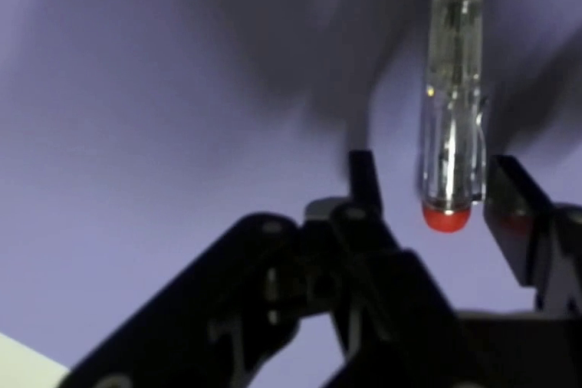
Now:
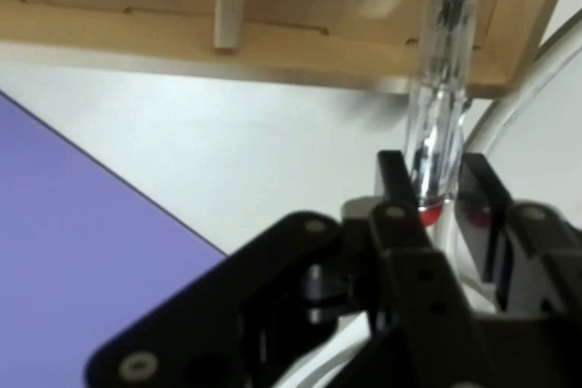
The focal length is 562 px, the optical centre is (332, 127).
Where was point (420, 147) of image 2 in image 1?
moved
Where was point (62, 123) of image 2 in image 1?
out of view
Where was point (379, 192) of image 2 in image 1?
on the gripper
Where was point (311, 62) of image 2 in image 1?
out of view
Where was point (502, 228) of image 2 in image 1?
on the gripper
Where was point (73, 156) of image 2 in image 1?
out of view
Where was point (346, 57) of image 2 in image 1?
out of view
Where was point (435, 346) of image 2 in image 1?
on the gripper
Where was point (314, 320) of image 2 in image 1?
on the gripper
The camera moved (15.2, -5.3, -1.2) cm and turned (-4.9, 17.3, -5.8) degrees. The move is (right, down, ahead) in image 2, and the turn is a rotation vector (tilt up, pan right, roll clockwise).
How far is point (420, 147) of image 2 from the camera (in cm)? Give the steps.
Same point in image 1: it moved, so can't triangulate
Depth by eye ≈ 16.1 cm
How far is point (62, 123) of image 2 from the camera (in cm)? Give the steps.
Same point in image 1: out of view, so can't triangulate
Depth by eye ≈ 18.3 cm
